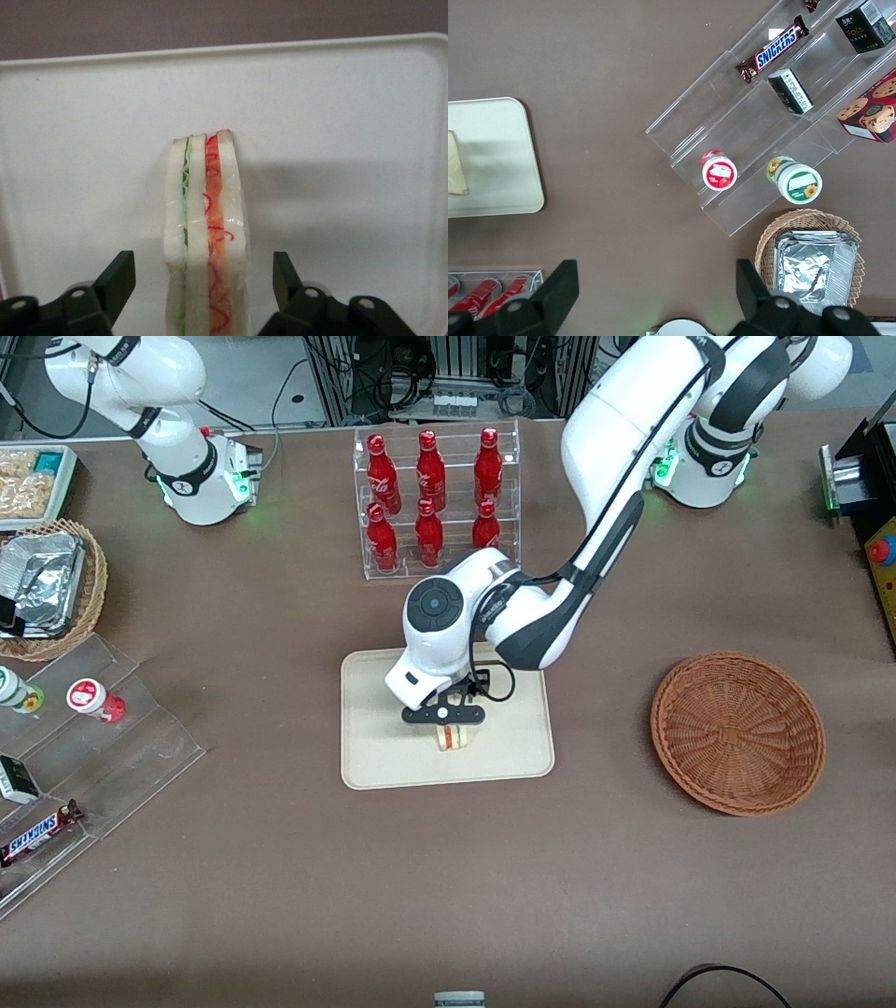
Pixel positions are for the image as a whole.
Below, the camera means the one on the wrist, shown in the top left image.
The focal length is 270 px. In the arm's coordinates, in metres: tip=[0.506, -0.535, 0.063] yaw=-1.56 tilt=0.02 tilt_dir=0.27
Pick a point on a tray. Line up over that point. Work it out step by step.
Tray: pixel (350, 125)
Where the gripper would land: (205, 258)
Error right in the image ≈ 0.113 m
Error up in the image ≈ 0.079 m
Image right, in the arm's axes = (cos(yaw), sin(yaw)) = (cos(-1.56), sin(-1.56)) = (0.011, -1.000)
Image up, in the arm's axes = (-sin(yaw), cos(yaw)) = (1.000, 0.011)
Move = error right × image right + error up × image up = 0.113 × (0.011, -1.000) + 0.079 × (1.000, 0.011) = (0.080, -0.112) m
Goal = tip + move = (0.506, -0.535) + (0.080, -0.112) = (0.586, -0.647) m
Distance to move = √(0.080² + (-0.112)²) = 0.138 m
Lined up before moving (within 0.02 m)? 0.138 ≥ 0.02, so no
